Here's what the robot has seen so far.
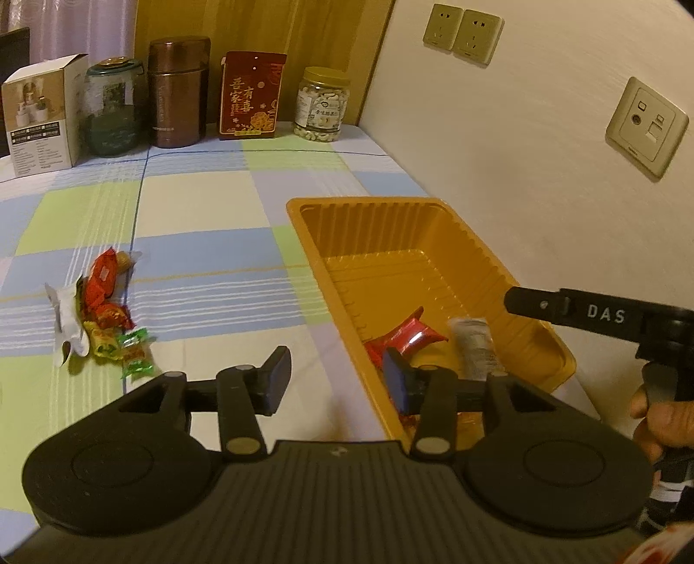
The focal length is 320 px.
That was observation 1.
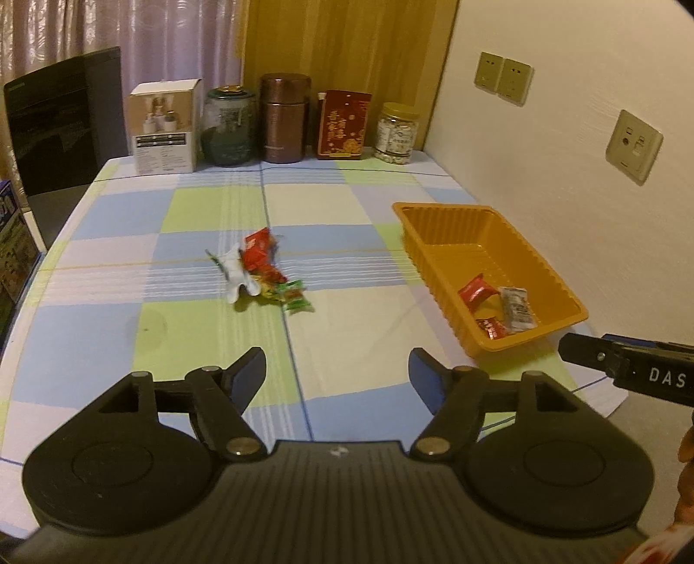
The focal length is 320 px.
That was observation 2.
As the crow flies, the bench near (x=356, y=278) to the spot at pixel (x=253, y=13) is 610 mm.
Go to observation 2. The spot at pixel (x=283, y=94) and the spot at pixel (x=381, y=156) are 291 mm apart.
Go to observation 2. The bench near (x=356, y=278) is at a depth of 442 mm.
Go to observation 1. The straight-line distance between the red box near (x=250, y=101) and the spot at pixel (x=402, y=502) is 593 mm.
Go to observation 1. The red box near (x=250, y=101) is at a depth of 498 mm.
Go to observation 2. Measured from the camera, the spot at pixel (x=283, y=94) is 588 mm away.
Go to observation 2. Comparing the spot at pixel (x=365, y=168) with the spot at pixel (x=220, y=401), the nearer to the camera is the spot at pixel (x=220, y=401).
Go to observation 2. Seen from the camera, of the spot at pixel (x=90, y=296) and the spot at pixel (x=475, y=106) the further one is the spot at pixel (x=475, y=106).
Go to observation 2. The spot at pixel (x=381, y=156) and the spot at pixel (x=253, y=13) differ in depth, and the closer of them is the spot at pixel (x=253, y=13).
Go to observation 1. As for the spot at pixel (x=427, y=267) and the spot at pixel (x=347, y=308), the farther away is the spot at pixel (x=427, y=267).
